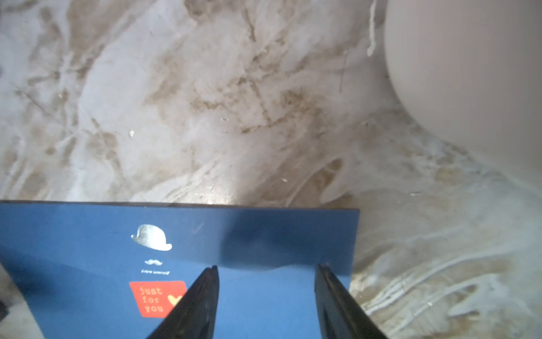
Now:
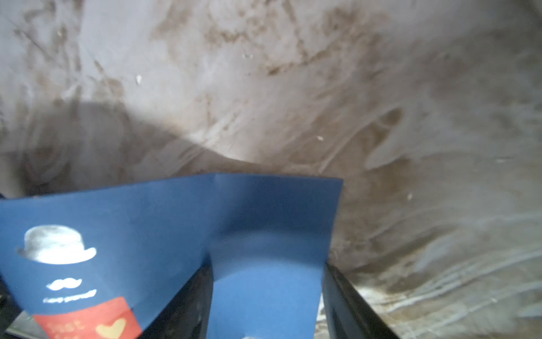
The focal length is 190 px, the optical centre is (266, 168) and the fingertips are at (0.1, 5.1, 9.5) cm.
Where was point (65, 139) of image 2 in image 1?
[53, 183]
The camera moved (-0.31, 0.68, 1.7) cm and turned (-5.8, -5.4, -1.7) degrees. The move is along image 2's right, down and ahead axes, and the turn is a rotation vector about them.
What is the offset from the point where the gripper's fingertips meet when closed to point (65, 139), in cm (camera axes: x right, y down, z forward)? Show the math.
Match in image 1: (53, 183)
Lens distortion: small
With the camera's turn undone = (53, 183) rotated by (5.8, 5.4, 1.7) degrees = (90, 158)
Disparity in x = 90 − 65 = 25 px
Pixels from centre = 90 − 266 = -176 px
Depth = (focal length × move right − pixels from centre × move ahead) ÷ disparity = (190 × (-0.31) − (-176) × 1.7) ÷ 25 = (-58.9 − (-299.2)) ÷ 25 = 240.3 ÷ 25 = 9.6 cm
Right of the camera = (x − centre x) × depth ÷ focal length = (65 − 266) × 9.6 ÷ 190 = -10.2 cm
Down from the camera = (y − centre y) × depth ÷ focal length = (139 − 168) × 9.6 ÷ 190 = -1.5 cm
Offset = (right, down, depth) − fingertips = (-10.2, -1.5, 9.6) − (0.1, 5.1, 9.5) = (-10.3, -6.6, 0.1) cm
Between the fingers? no
